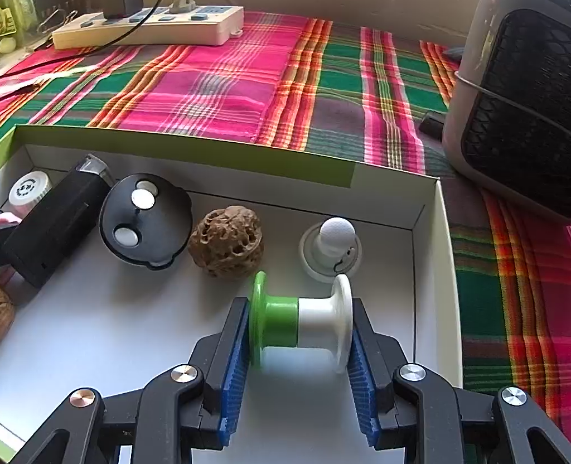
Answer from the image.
**Which has more distance from the camera: point (228, 426) or the white knob at (332, 241)?
(A) the white knob at (332, 241) (B) point (228, 426)**
A

**camera to point (504, 199) distance pls
(A) 372 millimeters (B) 180 millimeters**
B

**More than 300 millimeters between the camera and the black disc at (145, 218)?
(A) No (B) Yes**
A

**The grey heater at (552, 98) — depth?
(A) 68 millimeters (B) 123 millimeters**
B

